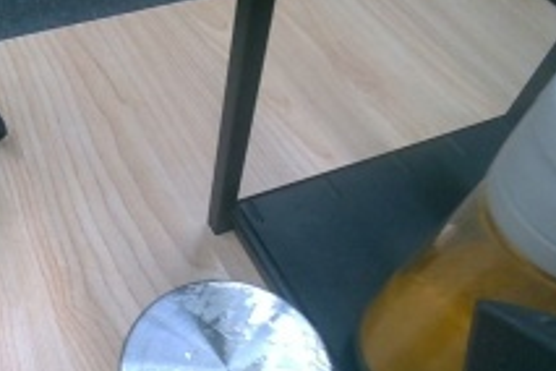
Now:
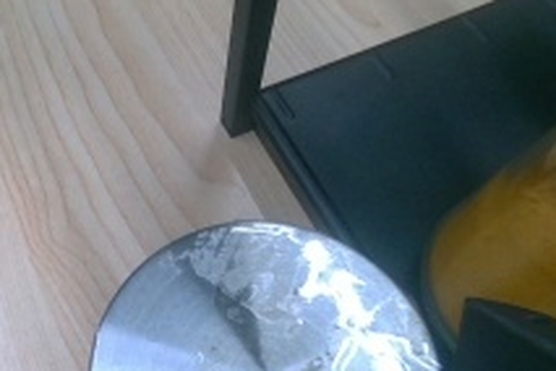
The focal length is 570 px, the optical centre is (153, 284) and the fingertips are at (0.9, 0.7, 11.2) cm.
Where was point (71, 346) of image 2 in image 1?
out of view
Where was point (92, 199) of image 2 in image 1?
[106, 277]
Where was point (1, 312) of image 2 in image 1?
[31, 360]
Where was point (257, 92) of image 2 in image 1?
[235, 202]
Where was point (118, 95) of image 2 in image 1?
[129, 200]
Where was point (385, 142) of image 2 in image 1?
[333, 242]
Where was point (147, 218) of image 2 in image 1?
[148, 292]
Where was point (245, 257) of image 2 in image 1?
[217, 300]
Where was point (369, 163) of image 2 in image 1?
[321, 257]
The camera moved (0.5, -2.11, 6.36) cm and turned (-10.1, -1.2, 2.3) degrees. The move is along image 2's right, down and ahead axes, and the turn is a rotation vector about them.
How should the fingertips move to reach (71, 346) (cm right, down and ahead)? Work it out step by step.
Same point in image 1: out of view, so can't triangulate
Depth ≈ 21.3 cm
Right of the camera = (x − centre x) × depth ÷ focal length = (71 − 153) × 21.3 ÷ 570 = -3.1 cm
Down from the camera = (y − centre y) × depth ÷ focal length = (346 − 284) × 21.3 ÷ 570 = 2.3 cm
From the fingertips = (right, down, depth) − fingertips = (-3.1, 2.3, 21.3) − (0.9, 0.7, 11.2) = (-4.0, 1.6, 10.1) cm
Between the fingers? no
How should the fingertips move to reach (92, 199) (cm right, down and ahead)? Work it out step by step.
Same point in image 1: (106, 277)
Lens distortion: small
With the camera's turn undone = (106, 277) rotated by (10.1, 1.2, -2.3) degrees = (115, 177)
Disparity in x = 115 − 92 = 23 px
Pixels from centre = 115 − 153 = -38 px
Depth = (focal length × move right − pixels from centre × move ahead) ÷ disparity = (570 × 0.5 − (-38) × 6.36) ÷ 23 = (285 − (-241.68)) ÷ 23 = 526.68 ÷ 23 = 22.9 cm
Right of the camera = (x − centre x) × depth ÷ focal length = (92 − 153) × 22.9 ÷ 570 = -2.5 cm
Down from the camera = (y − centre y) × depth ÷ focal length = (199 − 284) × 22.9 ÷ 570 = -3.4 cm
From the fingertips = (right, down, depth) − fingertips = (-2.5, -3.4, 22.9) − (0.9, 0.7, 11.2) = (-3.4, -4.1, 11.7) cm
Between the fingers? no
